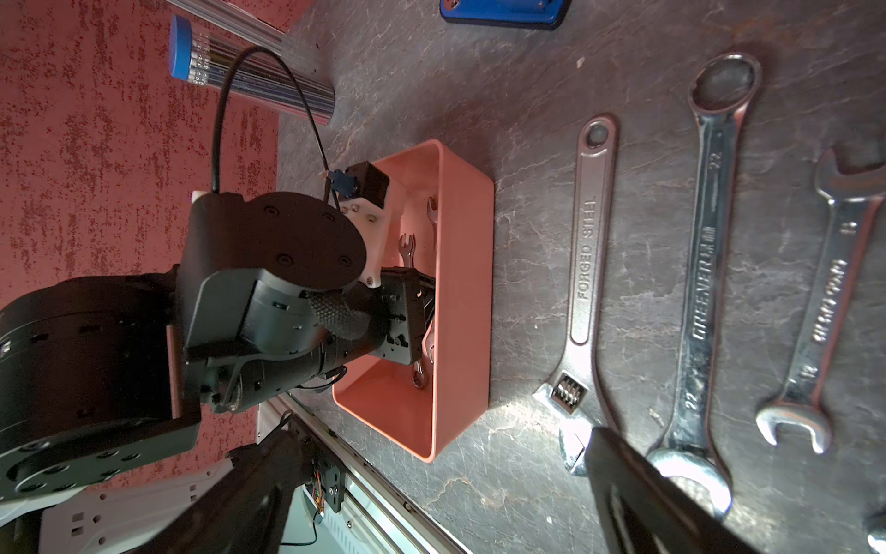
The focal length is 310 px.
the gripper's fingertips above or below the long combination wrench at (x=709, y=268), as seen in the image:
Below.
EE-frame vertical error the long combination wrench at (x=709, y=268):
0.5 cm up.
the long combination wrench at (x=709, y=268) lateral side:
Right.
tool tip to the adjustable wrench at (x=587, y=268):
18.9 cm.
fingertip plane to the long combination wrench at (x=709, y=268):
10.9 cm.
